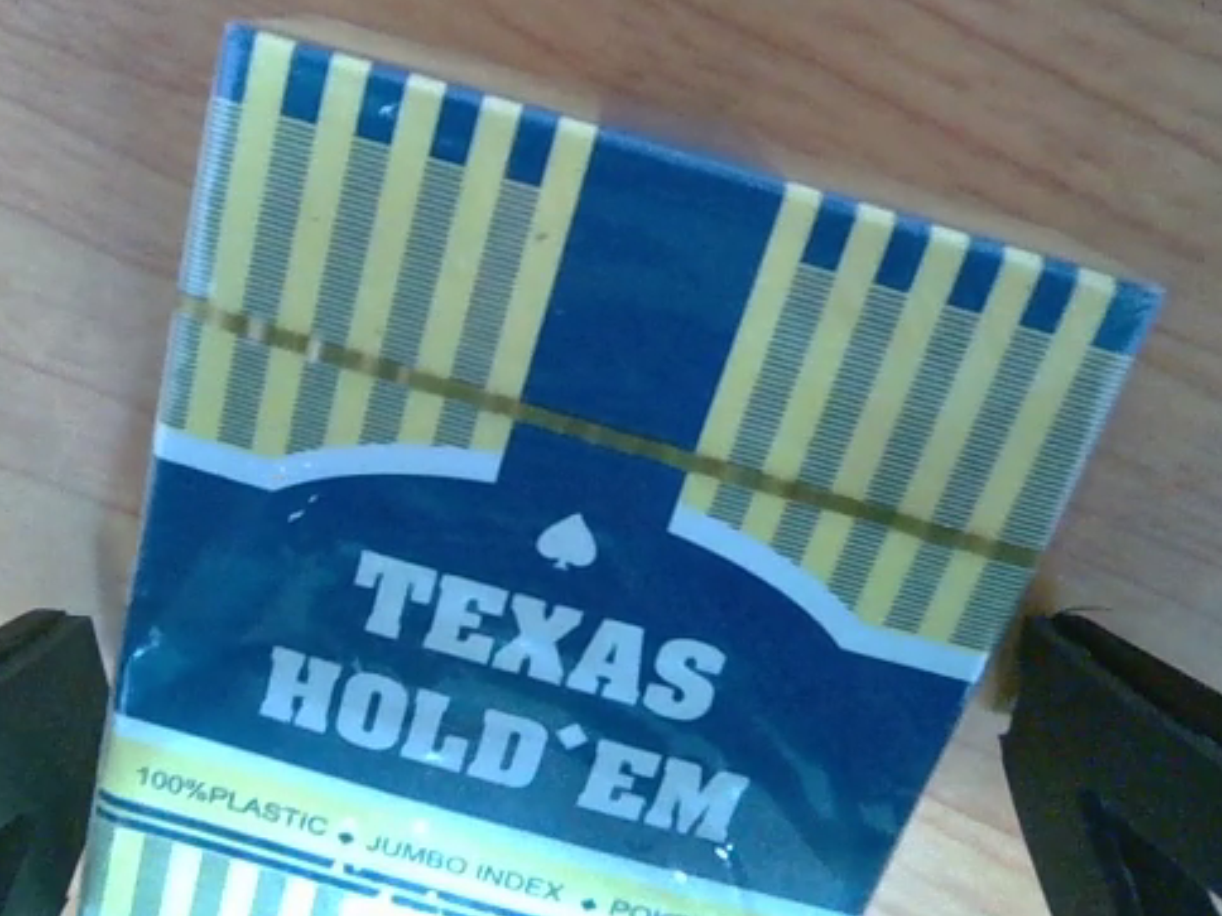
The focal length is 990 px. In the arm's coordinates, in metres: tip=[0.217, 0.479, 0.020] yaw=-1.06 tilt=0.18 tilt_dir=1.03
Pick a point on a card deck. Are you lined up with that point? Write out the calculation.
Card deck: pixel (617, 465)
Going straight down, the gripper lands at: (552, 661)
Offset right in the image ≈ 0.006 m
Offset up in the image ≈ 0.029 m
Image right, in the arm's axes = (cos(yaw), sin(yaw)) = (cos(-1.06), sin(-1.06)) = (0.489, -0.872)
Image up, in the arm's axes = (-sin(yaw), cos(yaw)) = (0.872, 0.489)
Move = offset right × image right + offset up × image up = 0.006 × (0.489, -0.872) + 0.029 × (0.872, 0.489) = (0.028, 0.009) m
Goal = tip + move = (0.217, 0.479) + (0.028, 0.009) = (0.245, 0.488) m
Length of the move = √(0.028² + 0.009²) = 0.029 m
Lined up (within 0.02 m)? 0.029 ≥ 0.02, so no
